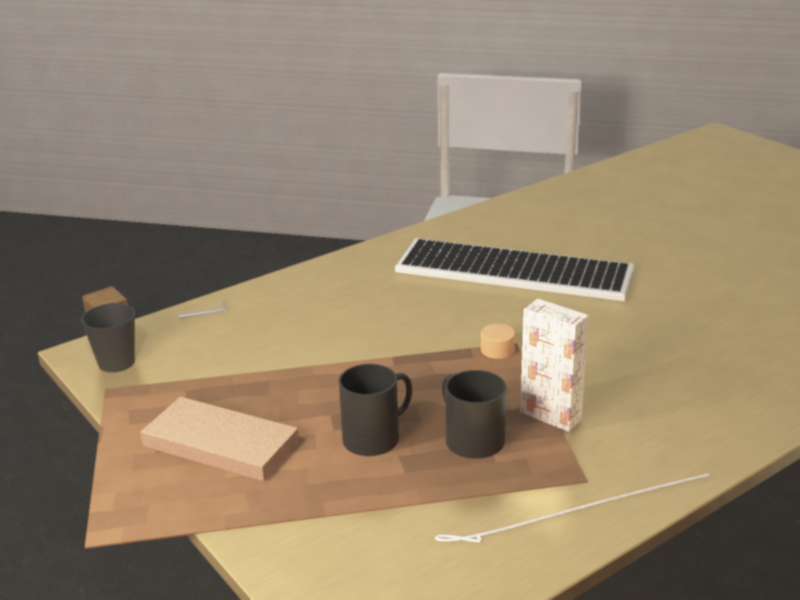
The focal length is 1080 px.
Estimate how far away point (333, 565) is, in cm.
136.5
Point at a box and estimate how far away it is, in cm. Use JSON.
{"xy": [221, 438], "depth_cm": 155.9}
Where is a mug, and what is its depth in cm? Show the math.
Position in the image: (371, 412)
Endpoints: (375, 364), (375, 455)
Span in the image = 455 − 364 = 91 px
True span ≈ 13.2 cm
Depth = focal length × true span / span in the image = 1080 × 13.2 / 91 = 156.7 cm
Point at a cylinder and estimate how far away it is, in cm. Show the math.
Position in the image: (497, 341)
Endpoints: (498, 324), (498, 358)
Span in the image = 358 − 324 = 34 px
True span ≈ 5.9 cm
Depth = focal length × true span / span in the image = 1080 × 5.9 / 34 = 187.4 cm
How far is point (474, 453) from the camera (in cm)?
154.1
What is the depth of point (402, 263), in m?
2.059
